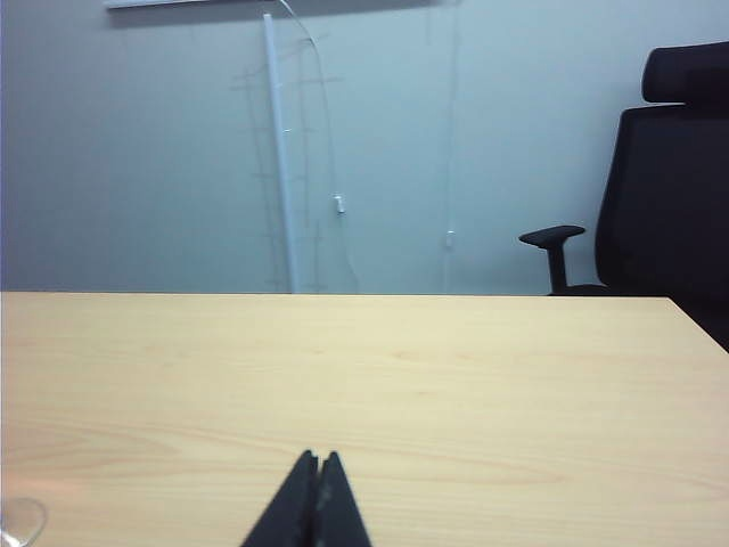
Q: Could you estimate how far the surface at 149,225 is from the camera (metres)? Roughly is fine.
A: Around 1.96 m.
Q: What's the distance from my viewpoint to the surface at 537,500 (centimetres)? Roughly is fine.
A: 35 cm.
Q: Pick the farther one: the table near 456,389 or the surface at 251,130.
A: The surface at 251,130 is farther.
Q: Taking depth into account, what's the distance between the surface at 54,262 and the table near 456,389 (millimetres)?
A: It's about 2080 mm.
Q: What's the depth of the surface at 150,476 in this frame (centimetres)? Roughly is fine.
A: Its depth is about 40 cm.
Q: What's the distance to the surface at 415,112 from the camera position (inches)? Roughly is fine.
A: Looks like 67 in.
